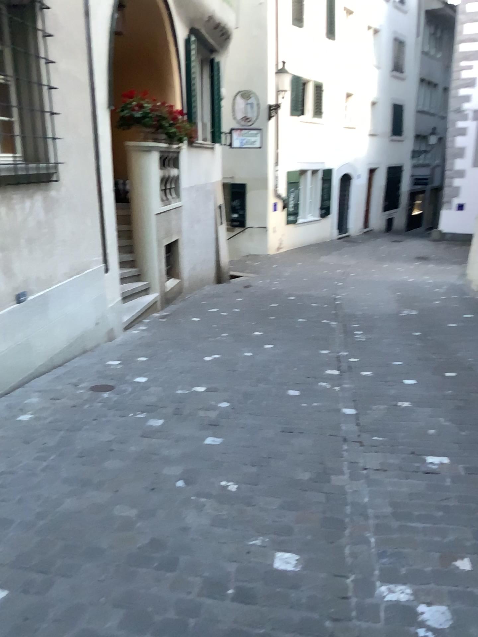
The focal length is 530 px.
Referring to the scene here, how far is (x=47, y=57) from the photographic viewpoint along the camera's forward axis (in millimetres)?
4227

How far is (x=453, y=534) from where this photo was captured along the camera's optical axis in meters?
2.22

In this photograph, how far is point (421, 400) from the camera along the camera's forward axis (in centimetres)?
397

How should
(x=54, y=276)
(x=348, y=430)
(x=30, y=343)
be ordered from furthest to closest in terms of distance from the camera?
(x=54, y=276), (x=30, y=343), (x=348, y=430)

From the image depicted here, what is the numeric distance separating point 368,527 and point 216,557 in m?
0.70

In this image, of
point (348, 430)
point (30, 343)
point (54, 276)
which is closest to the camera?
point (348, 430)

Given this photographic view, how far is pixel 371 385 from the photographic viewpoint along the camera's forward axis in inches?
171

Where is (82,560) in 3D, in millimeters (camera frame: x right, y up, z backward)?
(-584, -931, -1969)

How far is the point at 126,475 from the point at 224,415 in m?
1.04

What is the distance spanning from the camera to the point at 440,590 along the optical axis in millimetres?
1877

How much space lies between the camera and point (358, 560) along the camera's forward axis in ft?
6.74

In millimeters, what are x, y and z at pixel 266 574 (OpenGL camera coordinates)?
(105, -972, -1938)

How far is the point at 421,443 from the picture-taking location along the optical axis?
3.19 metres

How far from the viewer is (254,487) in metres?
2.60

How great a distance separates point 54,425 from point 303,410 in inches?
66.1

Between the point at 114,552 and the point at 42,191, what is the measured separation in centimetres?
295

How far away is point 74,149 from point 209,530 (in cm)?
376

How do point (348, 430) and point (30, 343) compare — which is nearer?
point (348, 430)

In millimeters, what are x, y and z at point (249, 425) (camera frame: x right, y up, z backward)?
(72, -744, -3426)

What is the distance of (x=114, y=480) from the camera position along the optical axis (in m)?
2.59

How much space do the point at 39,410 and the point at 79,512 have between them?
4.51 feet

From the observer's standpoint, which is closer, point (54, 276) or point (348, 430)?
point (348, 430)
